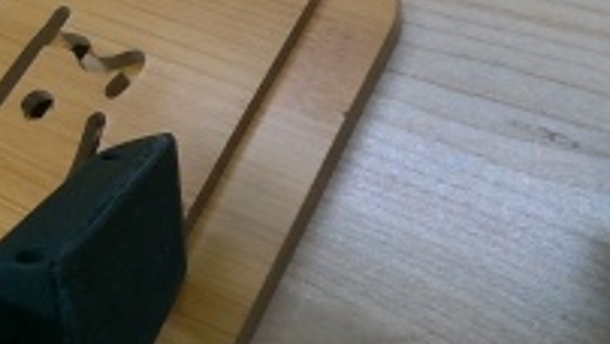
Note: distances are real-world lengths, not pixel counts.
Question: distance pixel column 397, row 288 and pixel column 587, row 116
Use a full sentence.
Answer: Pixel column 397, row 288 and pixel column 587, row 116 are 1.9 in apart.

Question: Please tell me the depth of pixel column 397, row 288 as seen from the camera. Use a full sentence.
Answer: Pixel column 397, row 288 lies at roughly 4.3 in from the camera.

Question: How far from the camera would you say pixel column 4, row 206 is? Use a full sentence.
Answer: The distance between the lens and pixel column 4, row 206 is 4.6 in.

